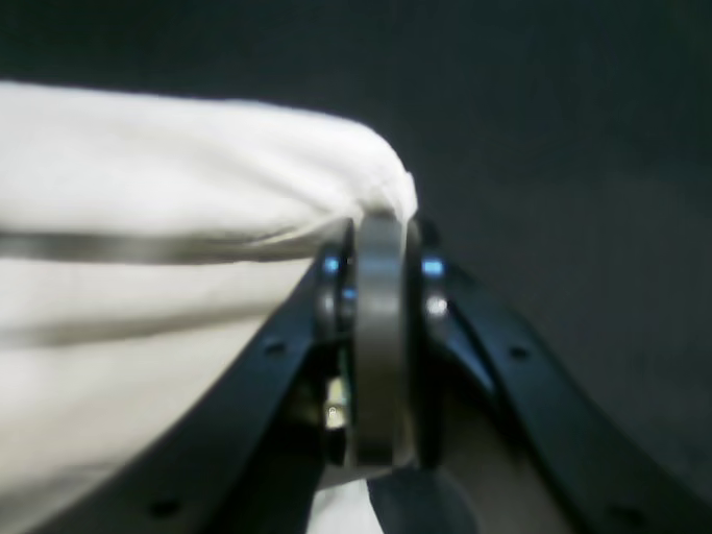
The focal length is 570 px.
I need to know if the spot at column 35, row 410 is closer than 30 centimeters to the camera. Yes.
Could you estimate how far the spot at column 669, row 408 is from the camera? About 19.5 centimeters.
What's the z-distance of the spot at column 375, row 265 from the camera? About 9.6 centimeters.
Depth estimate for the spot at column 509, row 390, please. About 7.1 centimeters.
depth from camera for the spot at column 559, row 231 About 20.2 centimeters.
